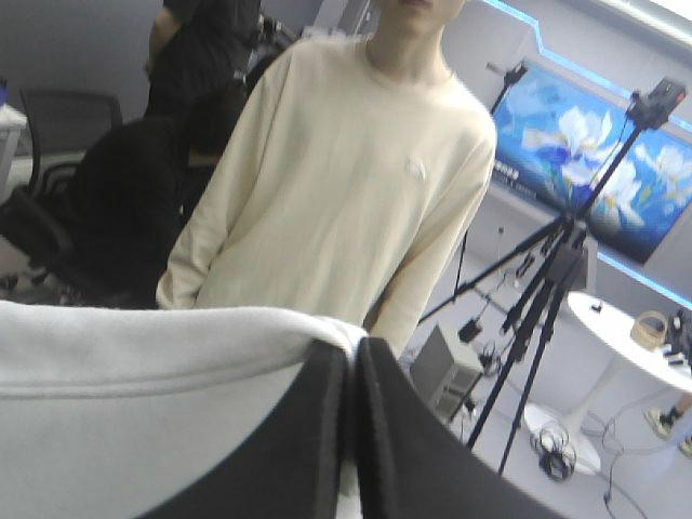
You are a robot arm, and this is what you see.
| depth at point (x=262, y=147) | 81 cm |
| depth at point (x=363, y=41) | 79 cm |
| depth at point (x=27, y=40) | 261 cm |
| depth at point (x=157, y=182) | 154 cm |
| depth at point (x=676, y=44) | 360 cm |
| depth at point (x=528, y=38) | 396 cm |
